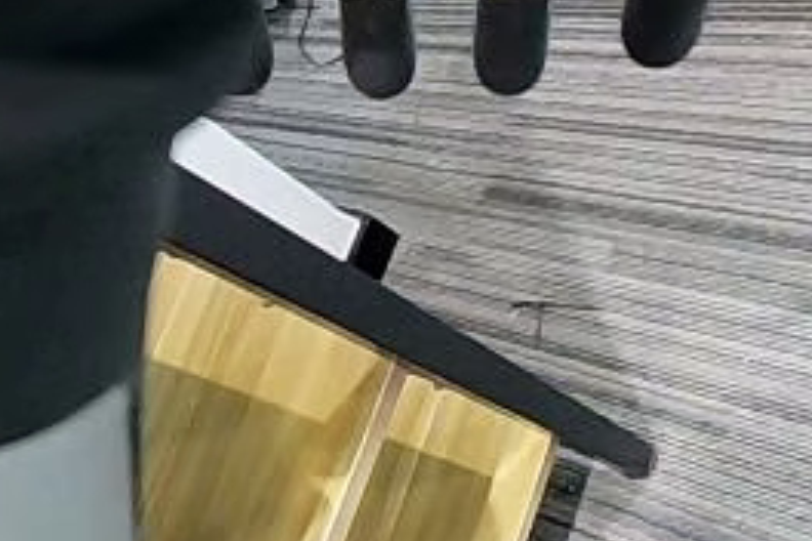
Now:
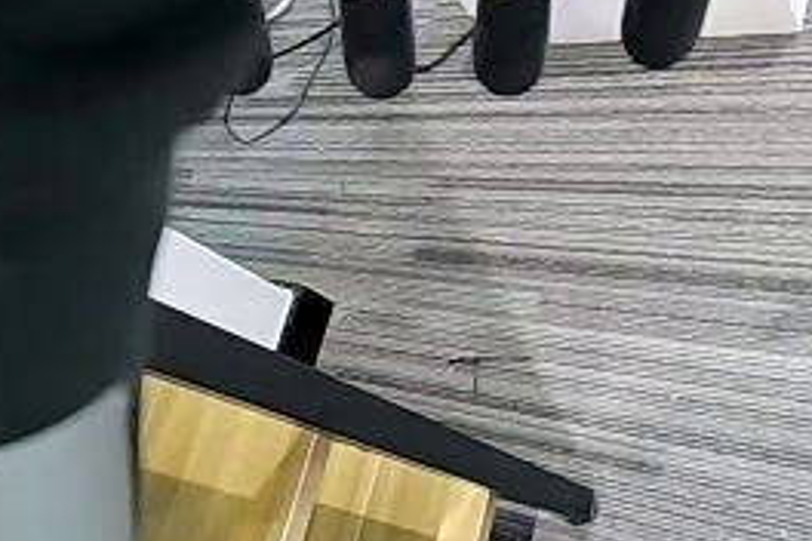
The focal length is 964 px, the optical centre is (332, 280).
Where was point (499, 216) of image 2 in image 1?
[577, 160]
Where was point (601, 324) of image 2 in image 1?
[674, 278]
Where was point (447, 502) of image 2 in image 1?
[507, 444]
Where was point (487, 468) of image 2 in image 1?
[551, 414]
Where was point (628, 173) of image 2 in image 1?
[720, 126]
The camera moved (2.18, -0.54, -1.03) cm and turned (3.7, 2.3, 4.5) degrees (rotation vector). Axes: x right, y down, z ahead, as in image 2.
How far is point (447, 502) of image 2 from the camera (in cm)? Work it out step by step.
Match in image 1: (507, 444)
Lens distortion: small
With the camera's turn undone = (507, 444) rotated by (-3.7, -2.3, -4.5) degrees = (484, 495)
Disparity in x = 484 - 447 = 37 px
Pixels from centre = 484 - 332 = 152 px
Depth = (focal length · move right - pixels from centre · move ahead) / disparity = (964 · 2.18 - 152 · (-1.03)) / 37 = (2101.52 - (-156.56)) / 37 = 2258.08 / 37 = 61.0 cm
